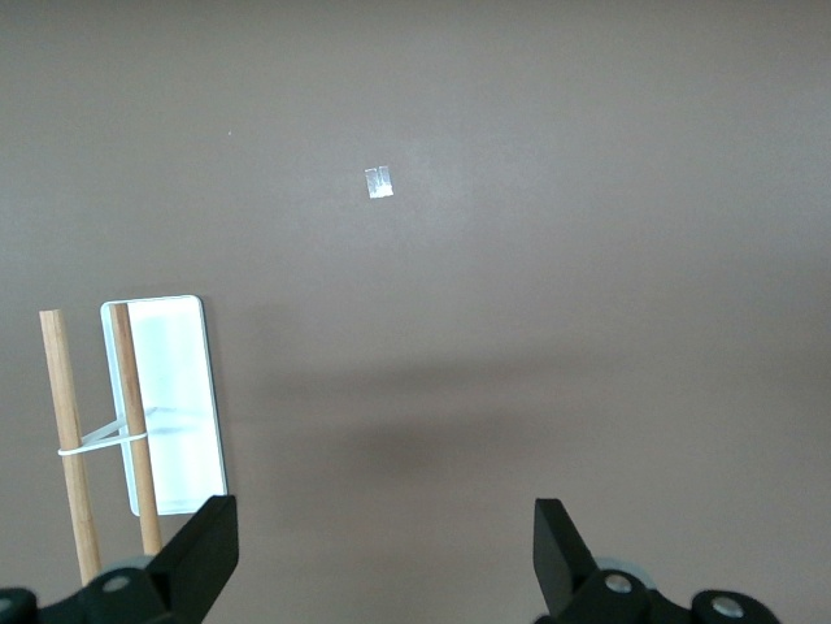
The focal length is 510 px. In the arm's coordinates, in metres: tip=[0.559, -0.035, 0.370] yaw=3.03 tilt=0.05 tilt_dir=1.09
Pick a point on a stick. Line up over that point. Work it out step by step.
Stick: at (53, 328)
Where the gripper would land: (416, 327)
Gap right in the picture ≈ -0.293 m
Gap up in the picture ≈ 0.026 m
Picture right, in the arm's axes = (cos(yaw), sin(yaw)) = (cos(3.03), sin(3.03)) = (-0.994, 0.111)
Picture up, in the arm's axes = (-sin(yaw), cos(yaw)) = (-0.111, -0.994)
Move = gap right * picture right + gap up * picture up = -0.293 * (-0.994, 0.111) + 0.026 * (-0.111, -0.994) = (0.288, -0.058) m
Goal = tip + move = (0.559, -0.035) + (0.288, -0.058) = (0.847, -0.093) m
Distance to move = sqrt(0.288^2 + (-0.058)^2) = 0.294 m
Already lined up (within 0.02 m)? 0.294 >= 0.02, so no
